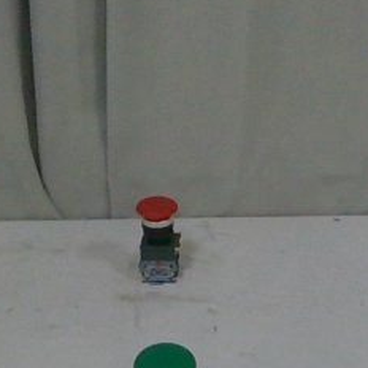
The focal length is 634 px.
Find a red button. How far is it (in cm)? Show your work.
Pixel: (156, 240)
Endpoints: (157, 196), (160, 283)
Size in pixels = √((160 − 157)² + (283 − 196)²) = 87 px
True size ≈ 8.1 cm
Depth = focal length × true size / size in pixels = 634 × 8.1 / 87 = 59.0 cm
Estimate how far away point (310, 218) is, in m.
0.697
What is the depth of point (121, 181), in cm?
66.5
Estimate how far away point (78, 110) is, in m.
0.612
